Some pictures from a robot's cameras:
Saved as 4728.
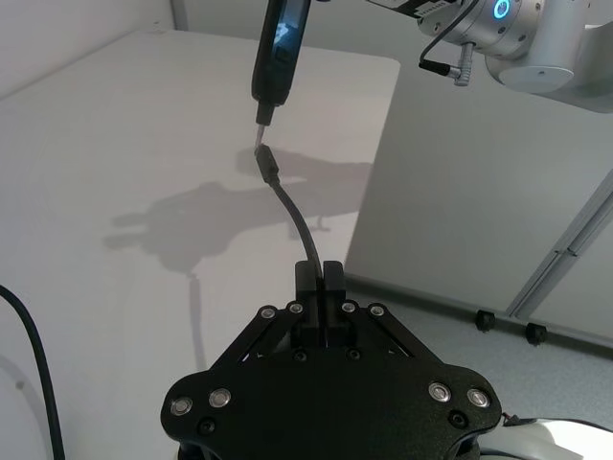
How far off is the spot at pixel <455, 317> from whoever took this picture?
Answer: About 42.0 inches
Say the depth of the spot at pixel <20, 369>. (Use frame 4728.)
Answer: About 9.2 inches
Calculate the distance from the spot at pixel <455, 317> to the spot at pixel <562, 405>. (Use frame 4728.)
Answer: About 12.3 inches
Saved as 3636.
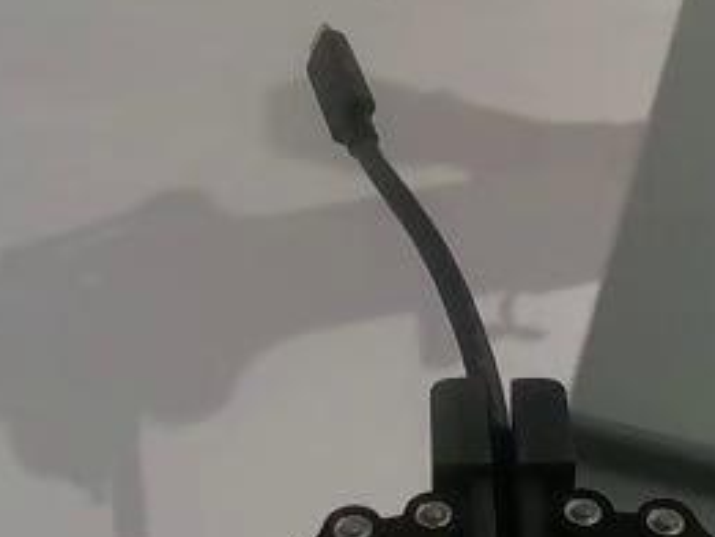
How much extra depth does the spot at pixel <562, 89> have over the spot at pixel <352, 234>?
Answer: About 2.8 inches
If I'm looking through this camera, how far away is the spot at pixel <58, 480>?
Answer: About 11.5 inches
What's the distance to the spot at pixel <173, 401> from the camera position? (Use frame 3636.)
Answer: About 12.3 inches
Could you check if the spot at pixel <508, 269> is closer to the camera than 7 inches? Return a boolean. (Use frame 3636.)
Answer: False
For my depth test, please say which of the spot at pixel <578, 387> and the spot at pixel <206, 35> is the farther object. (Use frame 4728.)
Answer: The spot at pixel <578, 387>
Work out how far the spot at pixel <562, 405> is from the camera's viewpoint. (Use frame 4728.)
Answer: About 35.6 inches
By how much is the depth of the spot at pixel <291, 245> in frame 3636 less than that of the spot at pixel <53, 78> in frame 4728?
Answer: 7.5 inches
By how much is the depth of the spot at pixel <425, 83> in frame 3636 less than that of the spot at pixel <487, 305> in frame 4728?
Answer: 21.0 inches
